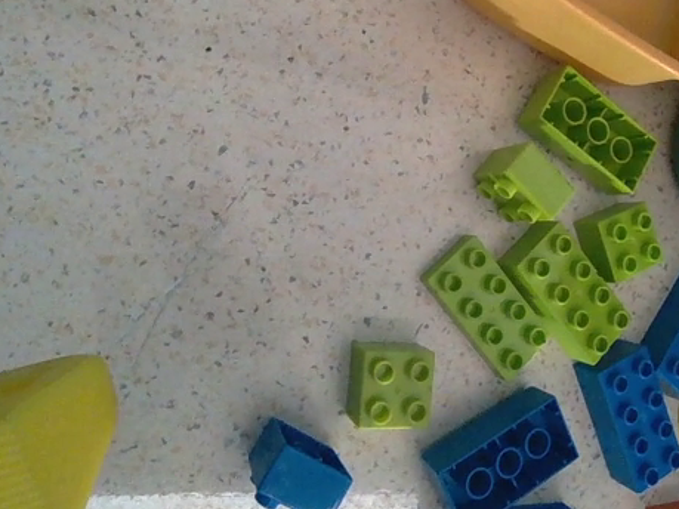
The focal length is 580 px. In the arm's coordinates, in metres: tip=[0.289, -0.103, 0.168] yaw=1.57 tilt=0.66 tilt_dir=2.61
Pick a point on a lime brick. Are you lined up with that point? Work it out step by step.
Lime brick: at (392, 373)
Going straight down, the gripper lands at: (258, 293)
Error right in the picture ≈ 0.051 m
Error up in the picture ≈ -0.032 m
Picture right, in the arm's axes = (cos(yaw), sin(yaw)) = (cos(1.57), sin(1.57)) = (0.001, 1.000)
Picture up, in the arm's axes = (-sin(yaw), cos(yaw)) = (-1.000, 0.001)
Move = error right × picture right + error up × picture up = 0.051 × (0.001, 1.000) + (-0.032) × (-1.000, 0.001) = (0.032, 0.051) m
Target = tip + move = (0.289, -0.103) + (0.032, 0.051) = (0.321, -0.052) m
Distance to move = √(0.032² + 0.051²) = 0.060 m
Lined up (within 0.02 m)? 0.060 ≥ 0.02, so no
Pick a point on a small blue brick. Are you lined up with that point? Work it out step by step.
Small blue brick: at (622, 394)
Going straight down, the gripper lands at: (258, 293)
Error right in the picture ≈ 0.167 m
Error up in the picture ≈ -0.051 m
Picture right, in the arm's axes = (cos(yaw), sin(yaw)) = (cos(1.57), sin(1.57)) = (0.001, 1.000)
Picture up, in the arm's axes = (-sin(yaw), cos(yaw)) = (-1.000, 0.001)
Move = error right × picture right + error up × picture up = 0.167 × (0.001, 1.000) + (-0.051) × (-1.000, 0.001) = (0.051, 0.167) m
Target = tip + move = (0.289, -0.103) + (0.051, 0.167) = (0.340, 0.064) m
Distance to move = √(0.051² + 0.167²) = 0.175 m
Lined up (within 0.02 m)? 0.175 ≥ 0.02, so no
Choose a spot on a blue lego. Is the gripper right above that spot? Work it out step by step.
Blue lego: at (296, 472)
Going straight down, the gripper lands at: (258, 293)
Error right in the picture ≈ 0.010 m
Error up in the picture ≈ -0.062 m
Picture right, in the arm's axes = (cos(yaw), sin(yaw)) = (cos(1.57), sin(1.57)) = (0.001, 1.000)
Picture up, in the arm's axes = (-sin(yaw), cos(yaw)) = (-1.000, 0.001)
Move = error right × picture right + error up × picture up = 0.010 × (0.001, 1.000) + (-0.062) × (-1.000, 0.001) = (0.062, 0.010) m
Target = tip + move = (0.289, -0.103) + (0.062, 0.010) = (0.351, -0.093) m
Distance to move = √(0.062² + 0.010²) = 0.063 m
Lined up (within 0.02 m)? 0.063 ≥ 0.02, so no
